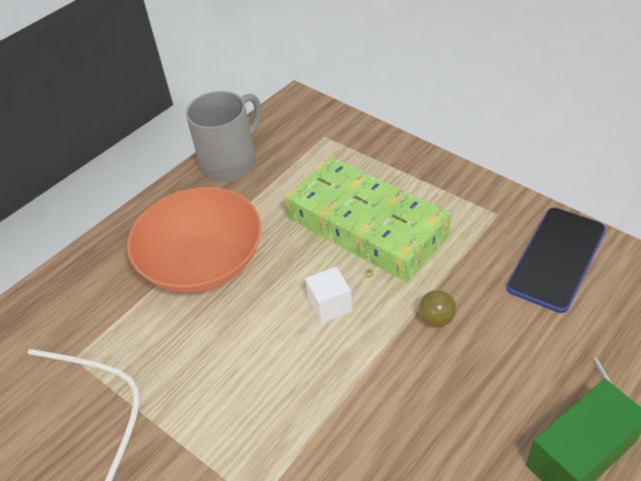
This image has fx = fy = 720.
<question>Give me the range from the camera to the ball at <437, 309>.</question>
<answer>~0.747 m.</answer>
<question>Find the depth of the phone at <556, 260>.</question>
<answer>~0.813 m.</answer>
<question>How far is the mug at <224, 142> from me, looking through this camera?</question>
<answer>~0.907 m.</answer>
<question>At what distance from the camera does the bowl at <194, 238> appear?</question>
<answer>~0.884 m.</answer>
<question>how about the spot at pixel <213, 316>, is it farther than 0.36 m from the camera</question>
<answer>Yes.</answer>
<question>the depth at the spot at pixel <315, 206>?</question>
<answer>~0.857 m.</answer>
